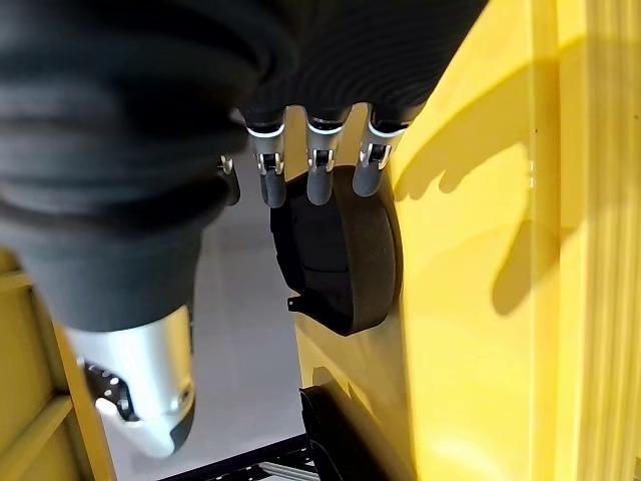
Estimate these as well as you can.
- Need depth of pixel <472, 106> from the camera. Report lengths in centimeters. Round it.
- 14 cm
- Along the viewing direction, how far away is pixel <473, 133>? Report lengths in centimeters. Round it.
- 14 cm
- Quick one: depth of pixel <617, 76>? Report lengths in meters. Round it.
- 0.10 m
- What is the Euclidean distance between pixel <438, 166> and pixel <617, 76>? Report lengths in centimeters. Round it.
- 7 cm
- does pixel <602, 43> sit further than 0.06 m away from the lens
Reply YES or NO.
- YES
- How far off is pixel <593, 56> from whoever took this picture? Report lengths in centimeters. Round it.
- 10 cm
